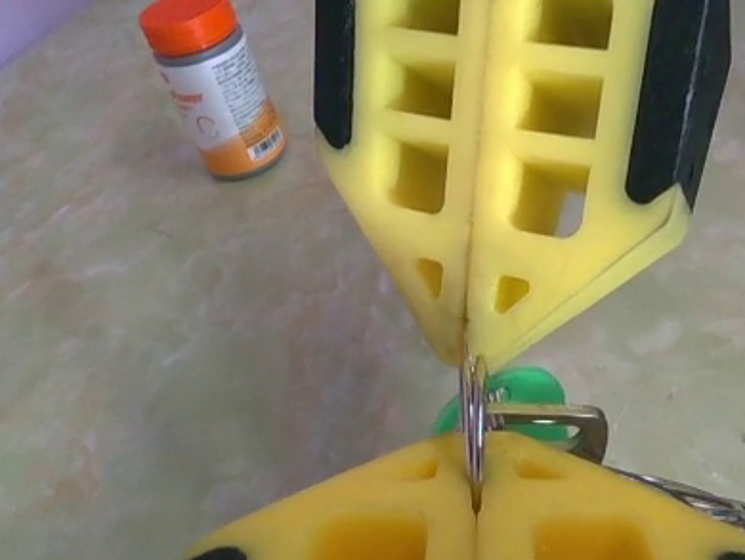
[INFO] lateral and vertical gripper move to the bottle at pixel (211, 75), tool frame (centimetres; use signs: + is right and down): [-15, 8]
